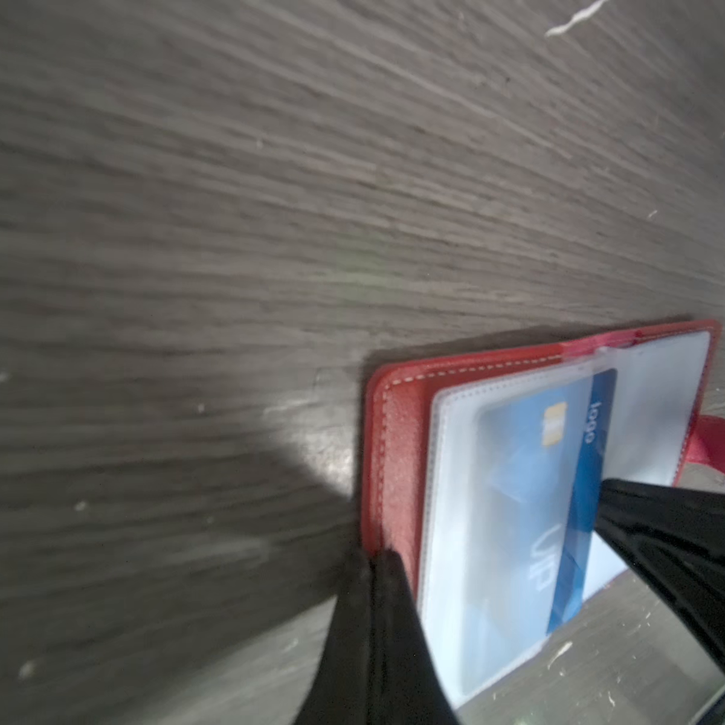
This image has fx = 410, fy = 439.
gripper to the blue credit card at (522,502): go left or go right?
Right
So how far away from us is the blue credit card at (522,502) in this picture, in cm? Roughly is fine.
11cm
